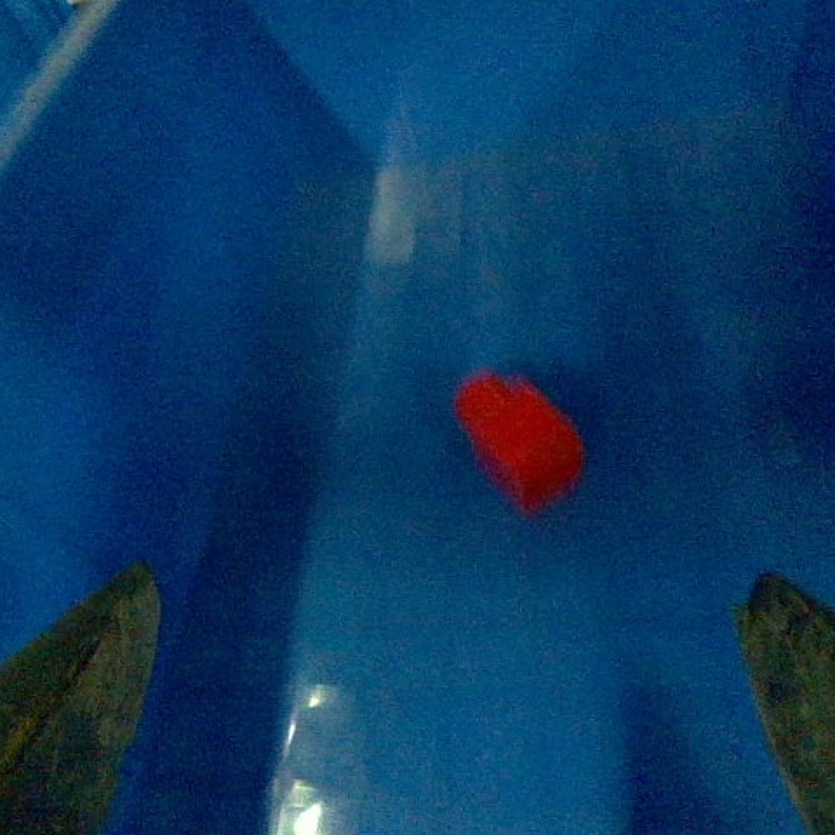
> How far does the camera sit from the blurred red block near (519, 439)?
That's 28.8 centimetres.
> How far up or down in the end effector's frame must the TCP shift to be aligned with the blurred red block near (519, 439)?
You'd move 7.6 centimetres down.
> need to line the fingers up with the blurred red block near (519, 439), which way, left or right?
I'm going with right.
